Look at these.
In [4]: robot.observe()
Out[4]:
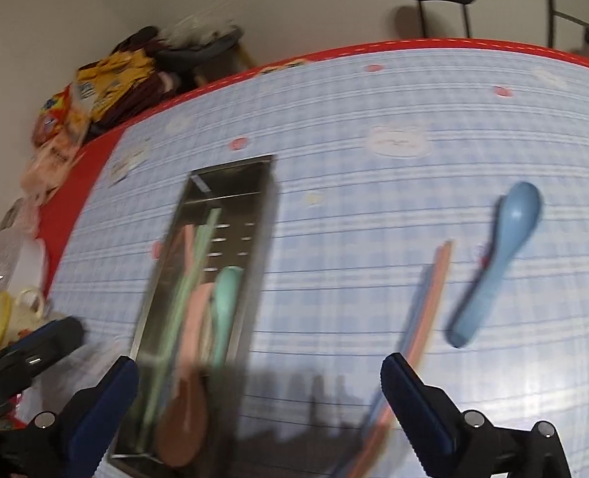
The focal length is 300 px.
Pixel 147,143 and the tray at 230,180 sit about 273 mm from each other.
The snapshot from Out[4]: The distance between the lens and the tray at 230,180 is 293 mm.
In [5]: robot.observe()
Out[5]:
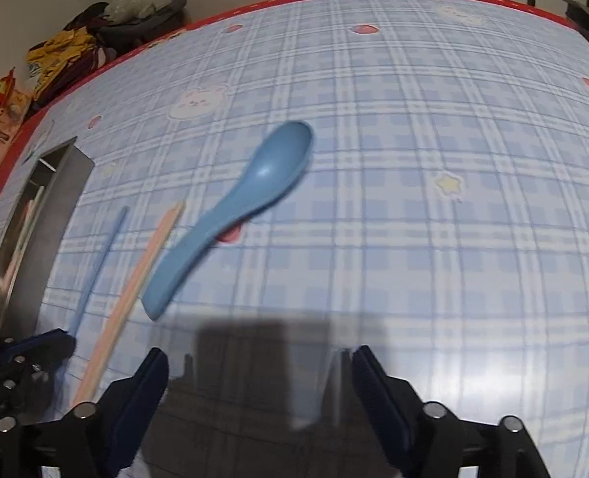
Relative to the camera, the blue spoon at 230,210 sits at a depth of 166 mm.
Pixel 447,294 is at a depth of 131 mm.
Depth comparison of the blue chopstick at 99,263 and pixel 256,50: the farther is pixel 256,50.
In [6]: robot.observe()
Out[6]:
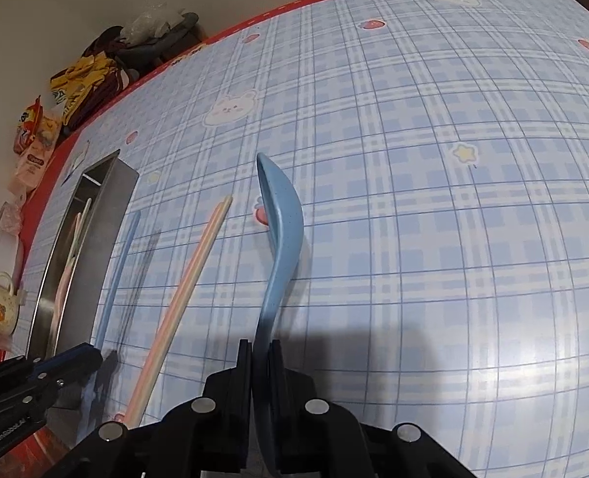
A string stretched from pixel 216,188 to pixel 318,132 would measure 93 mm.
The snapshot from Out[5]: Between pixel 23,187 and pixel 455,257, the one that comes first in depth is pixel 455,257.
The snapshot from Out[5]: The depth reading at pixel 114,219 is 214 mm.
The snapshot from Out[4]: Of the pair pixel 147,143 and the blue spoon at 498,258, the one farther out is pixel 147,143.
